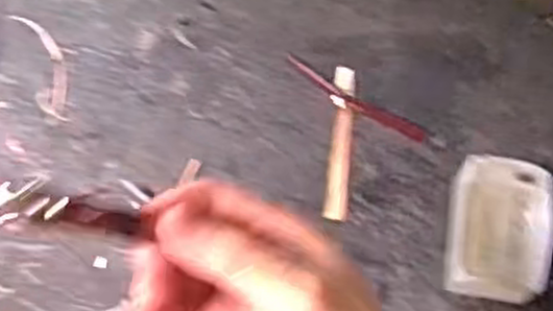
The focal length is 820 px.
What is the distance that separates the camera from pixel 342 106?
715 millimetres

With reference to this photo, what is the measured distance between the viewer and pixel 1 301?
0.646 meters

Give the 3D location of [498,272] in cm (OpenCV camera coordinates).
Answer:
(17.3, 9.2, 65.3)

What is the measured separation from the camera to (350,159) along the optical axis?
702 millimetres

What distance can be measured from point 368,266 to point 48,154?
280mm

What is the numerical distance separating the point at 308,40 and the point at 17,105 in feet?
0.859

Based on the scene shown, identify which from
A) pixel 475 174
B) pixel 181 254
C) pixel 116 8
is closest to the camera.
pixel 181 254

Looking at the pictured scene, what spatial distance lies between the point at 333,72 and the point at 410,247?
168mm

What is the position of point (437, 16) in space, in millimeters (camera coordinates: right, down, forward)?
(146, -126, 760)

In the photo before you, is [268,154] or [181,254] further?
[268,154]

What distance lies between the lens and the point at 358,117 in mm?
713

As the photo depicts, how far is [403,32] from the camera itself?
0.751m

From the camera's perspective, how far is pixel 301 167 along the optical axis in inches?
27.44

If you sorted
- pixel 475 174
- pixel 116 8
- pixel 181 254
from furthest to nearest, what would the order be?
1. pixel 116 8
2. pixel 475 174
3. pixel 181 254

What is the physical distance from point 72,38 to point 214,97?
0.137m

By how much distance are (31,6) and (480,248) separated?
44.0 cm

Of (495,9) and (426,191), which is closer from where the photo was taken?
(426,191)

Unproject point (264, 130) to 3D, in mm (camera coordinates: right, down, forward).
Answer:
(-10, -21, 710)

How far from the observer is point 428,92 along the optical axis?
28.90 inches

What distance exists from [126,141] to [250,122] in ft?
0.354

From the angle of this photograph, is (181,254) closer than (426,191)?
Yes

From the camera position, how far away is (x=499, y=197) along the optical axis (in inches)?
26.10

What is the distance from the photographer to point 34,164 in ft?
2.216
